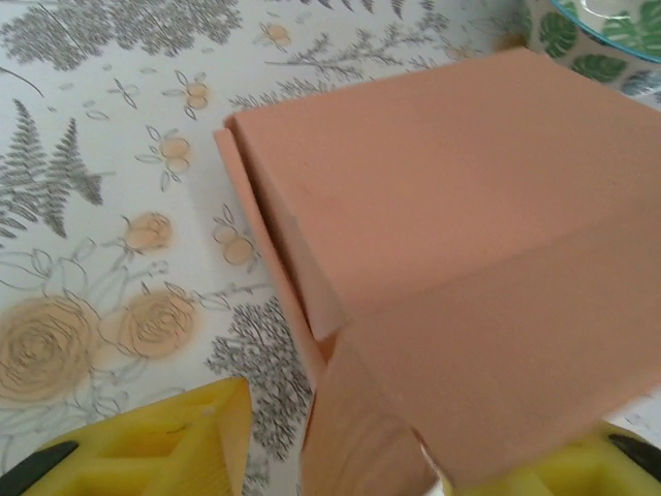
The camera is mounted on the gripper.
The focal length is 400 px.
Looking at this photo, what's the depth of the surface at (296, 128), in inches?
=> 5.5 inches.
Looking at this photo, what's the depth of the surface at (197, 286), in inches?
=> 6.5 inches.
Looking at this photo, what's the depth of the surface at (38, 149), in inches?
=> 7.1 inches.
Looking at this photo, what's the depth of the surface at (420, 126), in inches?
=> 5.5 inches.
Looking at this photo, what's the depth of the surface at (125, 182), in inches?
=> 7.0 inches.
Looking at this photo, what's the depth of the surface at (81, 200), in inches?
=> 6.8 inches.
